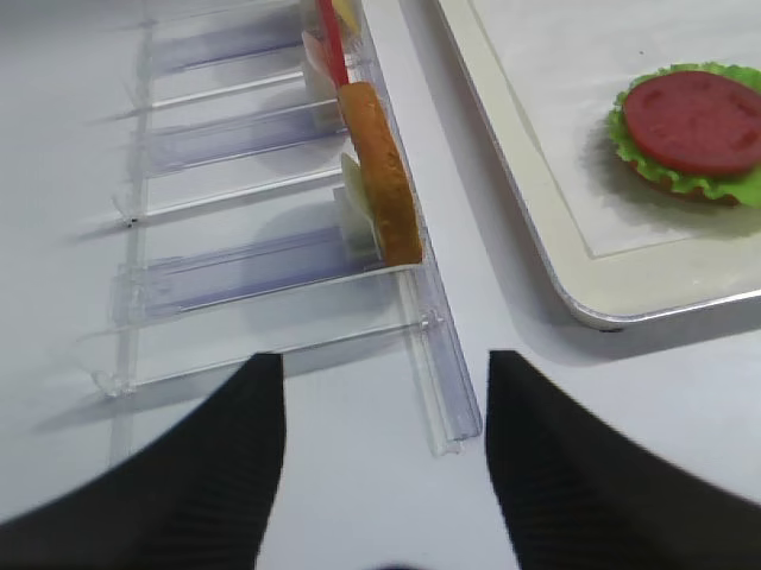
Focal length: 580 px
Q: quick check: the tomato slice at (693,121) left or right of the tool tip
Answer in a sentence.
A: Compared with the jaws, the tomato slice at (693,121) is off to the right.
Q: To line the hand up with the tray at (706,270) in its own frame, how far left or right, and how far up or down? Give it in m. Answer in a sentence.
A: To center the tray at (706,270) on the tool axis, the gripper moves 0.172 m right and 0.049 m down.
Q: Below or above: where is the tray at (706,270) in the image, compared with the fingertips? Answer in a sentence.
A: In the image, the tray at (706,270) is above the fingertips.
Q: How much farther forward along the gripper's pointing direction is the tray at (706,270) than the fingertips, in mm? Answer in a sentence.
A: Depth-wise, along the approach, the tray at (706,270) lies in front of the fingers by 182 mm.
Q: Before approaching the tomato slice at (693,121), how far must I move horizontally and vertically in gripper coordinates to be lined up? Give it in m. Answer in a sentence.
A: The alignment correction needed for the tomato slice at (693,121) in gripper coordinates is 0.177 m right and 0.021 m up.
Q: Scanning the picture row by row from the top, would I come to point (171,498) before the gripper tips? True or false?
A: False.
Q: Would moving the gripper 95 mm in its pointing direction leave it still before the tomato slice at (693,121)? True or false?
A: true
